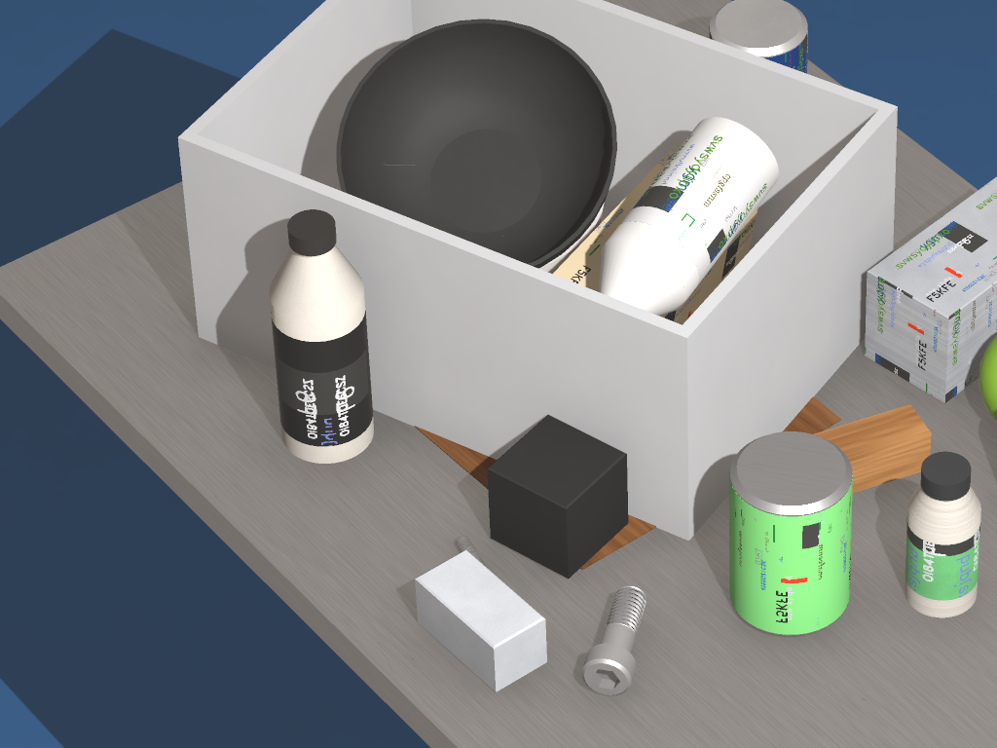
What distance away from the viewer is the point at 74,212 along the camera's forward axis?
13.456 ft

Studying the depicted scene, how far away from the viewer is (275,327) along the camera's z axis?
112.70 inches

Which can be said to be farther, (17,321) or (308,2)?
(308,2)

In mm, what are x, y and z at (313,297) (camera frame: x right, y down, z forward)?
(-116, -48, 2832)

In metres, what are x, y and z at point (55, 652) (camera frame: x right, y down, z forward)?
(-0.359, 0.226, 3.686)

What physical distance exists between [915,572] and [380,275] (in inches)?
15.29

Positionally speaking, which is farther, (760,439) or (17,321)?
(17,321)

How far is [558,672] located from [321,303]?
0.909ft

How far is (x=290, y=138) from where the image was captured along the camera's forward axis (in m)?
3.009

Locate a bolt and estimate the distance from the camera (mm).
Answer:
(616, 645), 2744 mm

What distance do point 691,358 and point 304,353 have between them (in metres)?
0.259

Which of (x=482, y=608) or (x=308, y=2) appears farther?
(x=308, y=2)

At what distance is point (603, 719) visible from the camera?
2740 mm

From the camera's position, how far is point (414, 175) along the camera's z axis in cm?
298.5

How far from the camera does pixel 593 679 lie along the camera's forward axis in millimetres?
2747

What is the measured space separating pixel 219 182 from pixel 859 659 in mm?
515

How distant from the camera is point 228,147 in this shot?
289.1 cm

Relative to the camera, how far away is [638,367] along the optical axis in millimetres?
2781

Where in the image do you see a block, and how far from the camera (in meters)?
(882, 446), 2.865 meters
